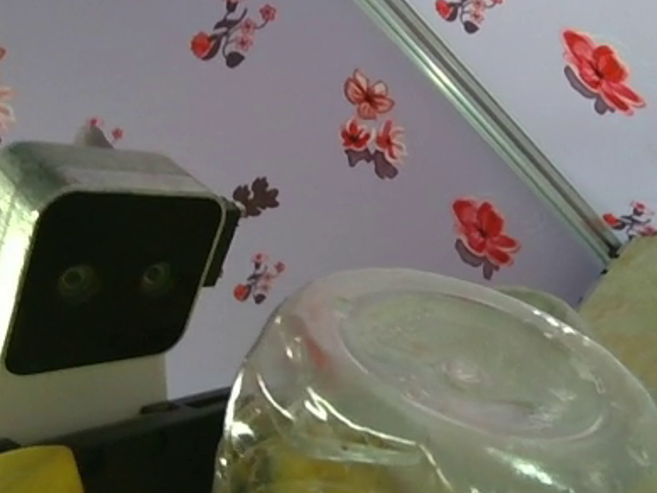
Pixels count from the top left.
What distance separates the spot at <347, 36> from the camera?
84.0 centimetres
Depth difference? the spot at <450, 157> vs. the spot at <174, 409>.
71.0 centimetres
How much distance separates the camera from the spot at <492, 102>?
86.5 centimetres
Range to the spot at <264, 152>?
81.0 centimetres
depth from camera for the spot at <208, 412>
16.5 centimetres
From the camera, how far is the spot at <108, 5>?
76.6 centimetres
